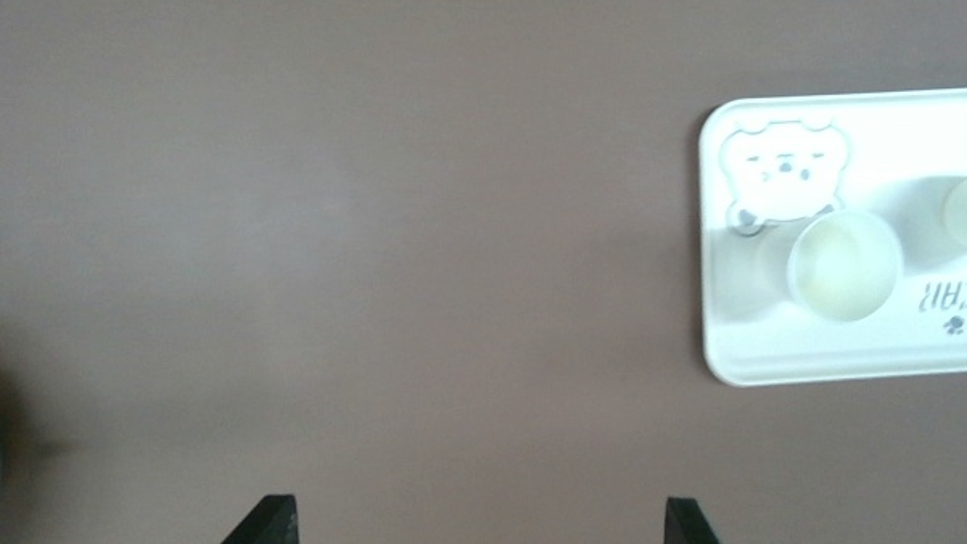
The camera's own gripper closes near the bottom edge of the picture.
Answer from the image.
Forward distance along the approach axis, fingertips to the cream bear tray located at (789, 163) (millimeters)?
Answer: 332 millimeters.
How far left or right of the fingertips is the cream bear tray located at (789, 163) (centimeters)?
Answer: Roughly 21.9 centimeters to the right.
